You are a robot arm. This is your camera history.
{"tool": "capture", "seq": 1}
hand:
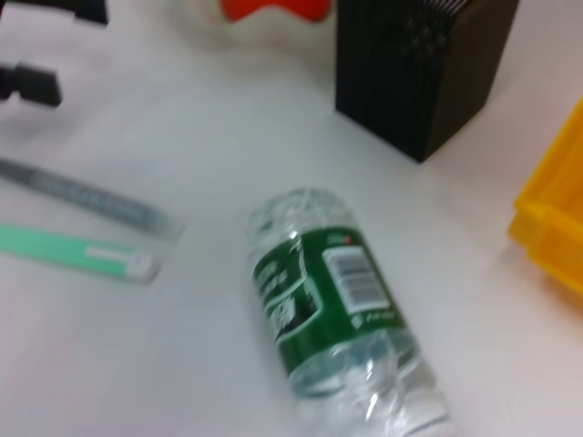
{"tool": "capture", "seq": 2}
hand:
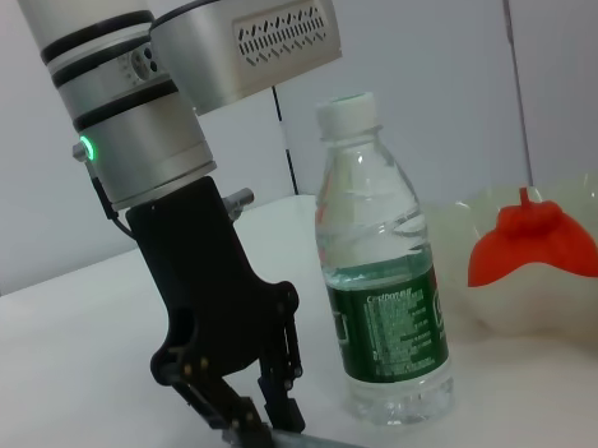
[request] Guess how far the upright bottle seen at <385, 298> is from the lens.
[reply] approx. 40.6 cm
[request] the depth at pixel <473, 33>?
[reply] approx. 72.5 cm
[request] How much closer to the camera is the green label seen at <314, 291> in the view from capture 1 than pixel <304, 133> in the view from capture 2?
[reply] 78.2 cm
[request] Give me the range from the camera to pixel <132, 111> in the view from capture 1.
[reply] approx. 38.1 cm
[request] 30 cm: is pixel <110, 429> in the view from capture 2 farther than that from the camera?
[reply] yep
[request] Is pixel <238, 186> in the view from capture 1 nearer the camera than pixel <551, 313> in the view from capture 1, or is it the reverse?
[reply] pixel <551, 313> in the view from capture 1
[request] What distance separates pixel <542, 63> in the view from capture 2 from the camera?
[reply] approx. 67.3 cm
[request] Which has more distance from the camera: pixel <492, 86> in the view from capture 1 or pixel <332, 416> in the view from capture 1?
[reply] pixel <492, 86> in the view from capture 1
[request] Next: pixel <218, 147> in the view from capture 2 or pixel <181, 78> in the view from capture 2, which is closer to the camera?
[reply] pixel <181, 78> in the view from capture 2
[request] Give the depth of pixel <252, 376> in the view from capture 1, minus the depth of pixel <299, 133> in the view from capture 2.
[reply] -75.1 cm
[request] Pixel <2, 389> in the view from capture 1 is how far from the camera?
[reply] approx. 27.7 cm
